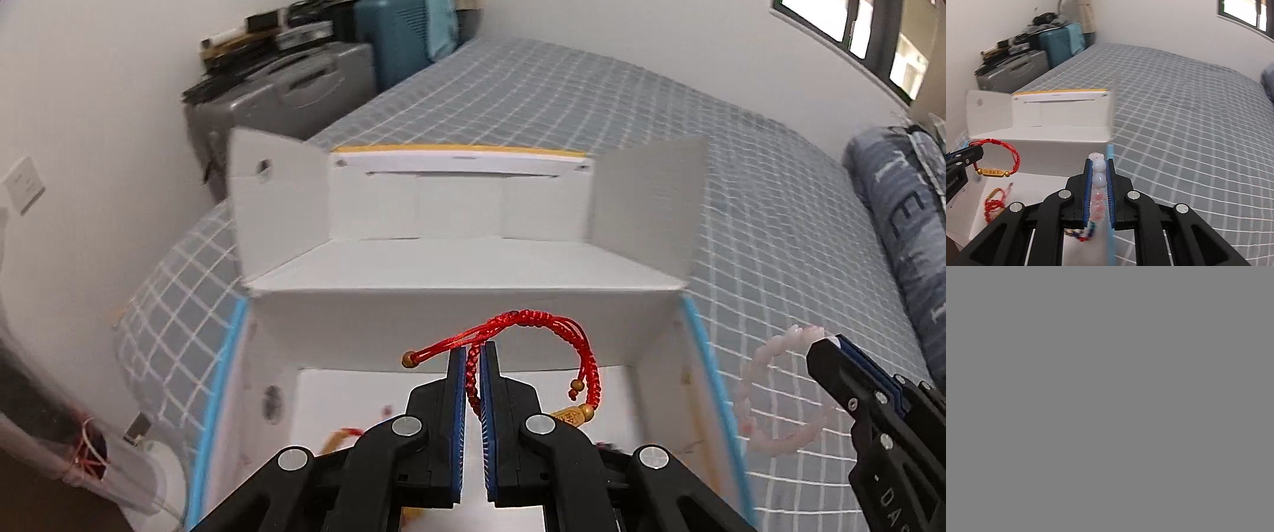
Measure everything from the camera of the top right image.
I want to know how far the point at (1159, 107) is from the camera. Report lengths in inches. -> 23.4 inches
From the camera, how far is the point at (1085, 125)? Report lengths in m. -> 0.495 metres
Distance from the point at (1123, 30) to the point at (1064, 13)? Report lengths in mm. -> 545 millimetres
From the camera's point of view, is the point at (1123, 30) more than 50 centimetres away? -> yes
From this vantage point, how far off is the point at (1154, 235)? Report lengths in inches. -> 1.9 inches
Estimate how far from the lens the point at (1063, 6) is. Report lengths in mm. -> 992 millimetres
